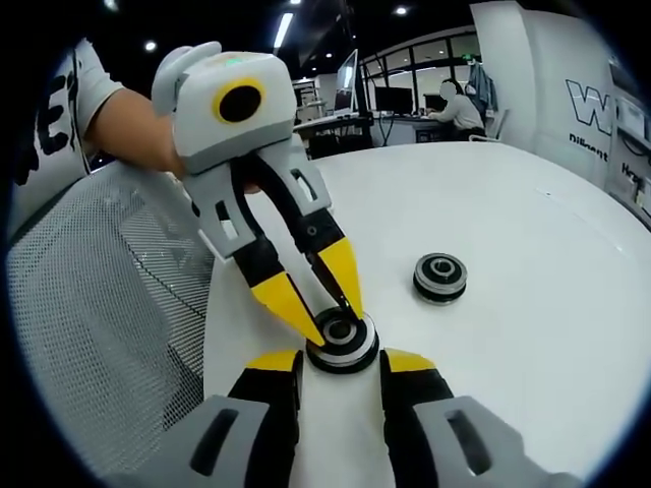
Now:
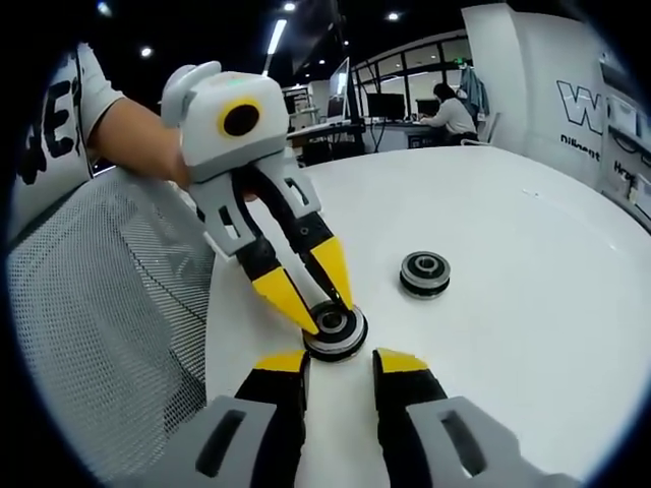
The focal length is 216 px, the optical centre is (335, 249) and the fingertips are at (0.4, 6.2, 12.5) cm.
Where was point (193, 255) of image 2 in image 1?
[196, 250]
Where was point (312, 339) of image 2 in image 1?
[318, 350]
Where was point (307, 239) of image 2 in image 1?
[315, 240]
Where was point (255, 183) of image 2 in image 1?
[258, 174]
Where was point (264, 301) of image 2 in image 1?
[265, 309]
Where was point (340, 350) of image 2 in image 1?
[349, 363]
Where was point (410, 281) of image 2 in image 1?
[424, 285]
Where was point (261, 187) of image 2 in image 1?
[265, 179]
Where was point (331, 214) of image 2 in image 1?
[340, 211]
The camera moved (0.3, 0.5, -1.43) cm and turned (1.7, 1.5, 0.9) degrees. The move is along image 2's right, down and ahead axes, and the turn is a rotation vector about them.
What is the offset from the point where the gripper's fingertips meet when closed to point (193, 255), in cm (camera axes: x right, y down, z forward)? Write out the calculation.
Match in image 1: (196, 250)
Lens distortion: too large to triangulate
Depth ~ 25.0 cm
Right of the camera ~ -19.4 cm
Down from the camera ~ 0.8 cm
From the fingertips = (right, down, depth) - fingertips = (-19.4, 0.8, 25.0) - (0.4, 6.2, 12.5) = (-19.8, -5.4, 12.5) cm
Between the fingers? no
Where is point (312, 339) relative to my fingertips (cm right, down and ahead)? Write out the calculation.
Match in image 1: (318, 350)
Lens distortion: too large to triangulate
Depth ~ 13.1 cm
Right of the camera ~ -1.4 cm
Down from the camera ~ 5.8 cm
From the fingertips = (right, down, depth) - fingertips = (-1.4, 5.8, 13.1) - (0.4, 6.2, 12.5) = (-1.8, -0.4, 0.6) cm
Between the fingers? maybe
